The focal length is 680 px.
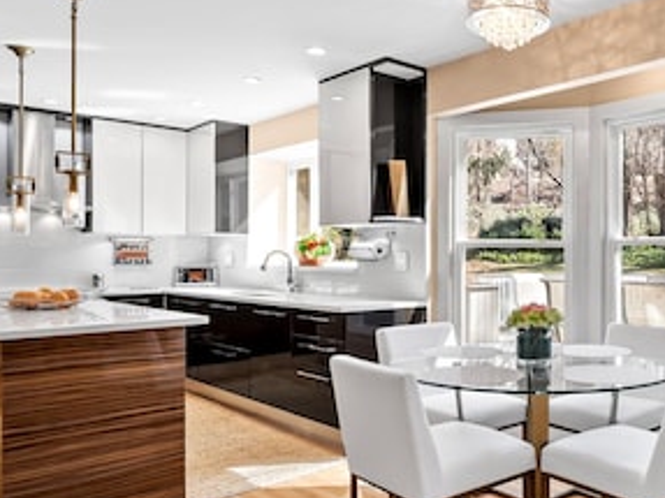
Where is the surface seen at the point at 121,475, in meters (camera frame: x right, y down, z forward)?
(-0.88, 0.99, 3.10)

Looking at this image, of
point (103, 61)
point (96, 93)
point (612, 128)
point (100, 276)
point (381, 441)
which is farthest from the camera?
point (100, 276)

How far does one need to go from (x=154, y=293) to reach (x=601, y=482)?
5060mm

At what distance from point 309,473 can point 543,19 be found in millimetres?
2624

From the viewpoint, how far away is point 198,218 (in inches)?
267

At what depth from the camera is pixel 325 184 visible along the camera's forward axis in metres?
4.85

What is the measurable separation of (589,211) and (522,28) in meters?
1.68

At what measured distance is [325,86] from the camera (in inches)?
191

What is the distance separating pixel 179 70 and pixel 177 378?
2.41 meters

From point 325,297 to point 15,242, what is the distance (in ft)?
9.25

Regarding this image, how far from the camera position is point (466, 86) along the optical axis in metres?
4.18

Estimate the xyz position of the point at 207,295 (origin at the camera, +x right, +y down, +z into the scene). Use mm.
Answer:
(-972, 403, 5926)

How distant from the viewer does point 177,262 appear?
7211 mm

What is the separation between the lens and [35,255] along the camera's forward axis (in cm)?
663

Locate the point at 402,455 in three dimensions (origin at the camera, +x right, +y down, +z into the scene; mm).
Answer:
(222, 657, 2117)

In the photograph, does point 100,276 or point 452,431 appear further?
point 100,276

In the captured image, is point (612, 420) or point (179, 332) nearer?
point (612, 420)

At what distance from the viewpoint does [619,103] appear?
3.83m

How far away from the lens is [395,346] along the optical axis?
3.35 meters

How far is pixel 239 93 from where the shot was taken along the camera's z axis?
5.49 metres

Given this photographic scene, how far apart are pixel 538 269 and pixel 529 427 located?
175 centimetres

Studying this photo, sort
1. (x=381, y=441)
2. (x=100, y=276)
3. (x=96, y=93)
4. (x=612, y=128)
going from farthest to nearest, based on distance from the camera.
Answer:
(x=100, y=276) → (x=96, y=93) → (x=612, y=128) → (x=381, y=441)
